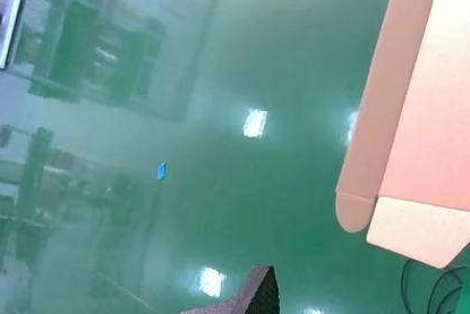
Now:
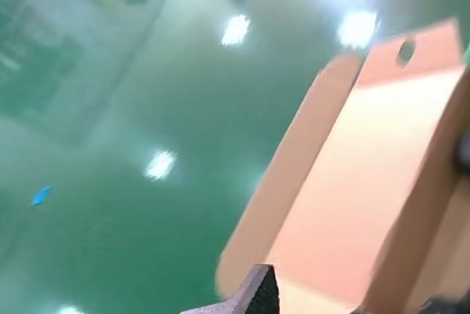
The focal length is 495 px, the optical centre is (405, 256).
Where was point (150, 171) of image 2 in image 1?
[249, 128]
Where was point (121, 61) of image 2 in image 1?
[200, 26]
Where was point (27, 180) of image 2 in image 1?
[149, 160]
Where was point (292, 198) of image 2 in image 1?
[397, 114]
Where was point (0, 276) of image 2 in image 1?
[149, 249]
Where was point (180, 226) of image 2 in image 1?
[287, 175]
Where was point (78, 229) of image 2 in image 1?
[200, 196]
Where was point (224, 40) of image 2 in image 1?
out of view
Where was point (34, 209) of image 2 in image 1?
[160, 185]
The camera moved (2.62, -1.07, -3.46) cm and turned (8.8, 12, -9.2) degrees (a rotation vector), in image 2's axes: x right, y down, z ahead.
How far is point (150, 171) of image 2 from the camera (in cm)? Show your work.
Match in image 1: (249, 128)
Lens distortion: small
With the camera's turn undone = (249, 128) rotated by (-8.8, -12, 9.2) degrees = (151, 166)
Disparity in y = 166 - 171 = -5 px, too small to triangulate
Depth by eye ~ 174.5 cm
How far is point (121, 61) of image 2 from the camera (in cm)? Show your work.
Match in image 1: (200, 26)
Lens distortion: small
With the camera's turn undone = (200, 26) rotated by (-8.8, -12, 9.2) degrees = (122, 55)
Disparity in y = 55 - 61 = -6 px, too small to triangulate
Depth by eye ~ 209.2 cm
